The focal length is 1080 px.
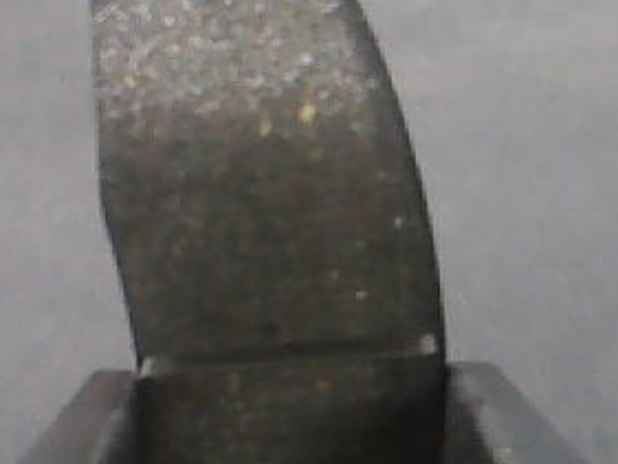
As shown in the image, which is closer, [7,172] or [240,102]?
[240,102]

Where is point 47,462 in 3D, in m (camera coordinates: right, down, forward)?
(-0.023, 0.020, 0.096)

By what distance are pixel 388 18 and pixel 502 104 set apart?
5.18 inches

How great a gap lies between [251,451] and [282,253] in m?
0.03

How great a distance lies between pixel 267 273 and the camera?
0.427 ft

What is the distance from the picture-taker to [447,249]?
0.49m

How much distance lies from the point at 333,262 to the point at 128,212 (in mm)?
25

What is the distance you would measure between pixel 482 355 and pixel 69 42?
407 mm

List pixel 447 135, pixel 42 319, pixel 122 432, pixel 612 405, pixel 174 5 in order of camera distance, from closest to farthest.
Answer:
1. pixel 122 432
2. pixel 174 5
3. pixel 612 405
4. pixel 42 319
5. pixel 447 135

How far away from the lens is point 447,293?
47.1 centimetres

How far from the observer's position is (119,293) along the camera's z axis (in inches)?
19.74

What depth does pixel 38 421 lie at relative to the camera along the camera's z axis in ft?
1.46

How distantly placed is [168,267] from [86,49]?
2.011 feet

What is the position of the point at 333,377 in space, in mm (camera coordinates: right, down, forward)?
(3, 17, 131)

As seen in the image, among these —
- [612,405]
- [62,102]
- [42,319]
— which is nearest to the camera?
[612,405]

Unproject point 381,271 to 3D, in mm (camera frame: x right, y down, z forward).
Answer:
(9, 5, 130)

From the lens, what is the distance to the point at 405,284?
0.13 m

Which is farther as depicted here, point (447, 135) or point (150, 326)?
point (447, 135)

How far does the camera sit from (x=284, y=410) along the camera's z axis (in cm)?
13.2

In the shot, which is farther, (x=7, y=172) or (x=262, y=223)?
(x=7, y=172)

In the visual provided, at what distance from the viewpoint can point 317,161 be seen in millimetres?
126

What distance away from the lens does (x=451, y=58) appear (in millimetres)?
637
